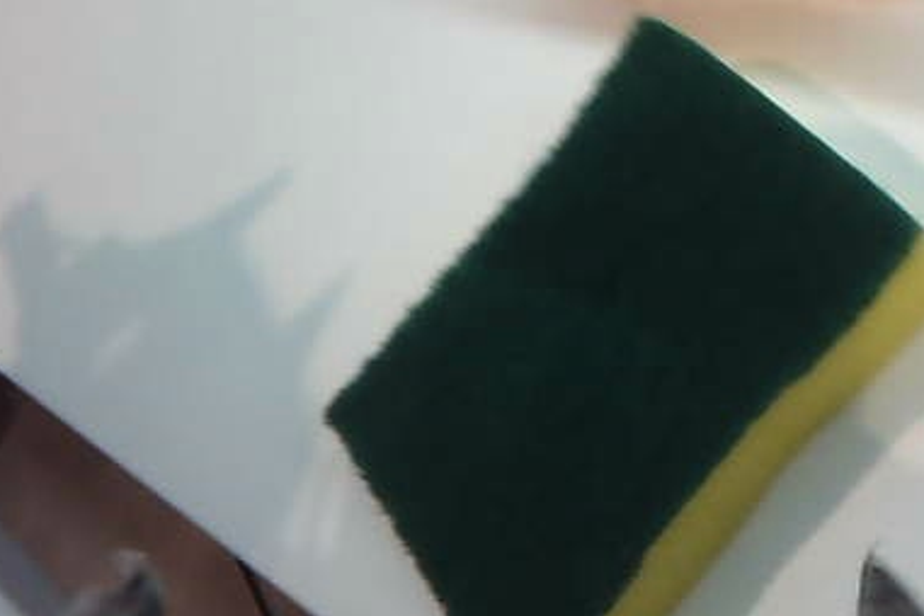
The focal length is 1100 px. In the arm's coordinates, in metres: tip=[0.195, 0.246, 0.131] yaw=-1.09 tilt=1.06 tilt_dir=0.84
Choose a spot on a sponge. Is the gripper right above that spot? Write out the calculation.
Sponge: at (595, 394)
Where the gripper would land: (913, 608)
Offset right in the picture ≈ -0.043 m
Offset up in the picture ≈ 0.032 m
Picture right, in the arm's axes = (cos(yaw), sin(yaw)) = (cos(-1.09), sin(-1.09)) = (0.462, -0.887)
Picture up, in the arm's axes = (-sin(yaw), cos(yaw)) = (0.887, 0.462)
Move = offset right · picture right + offset up · picture up = -0.043 · (0.462, -0.887) + 0.032 · (0.887, 0.462) = (0.009, 0.053) m
Goal = tip + move = (0.195, 0.246) + (0.009, 0.053) = (0.204, 0.299) m
Distance to move = √(0.009² + 0.053²) = 0.054 m
Lined up (within 0.02 m)? 0.054 ≥ 0.02, so no
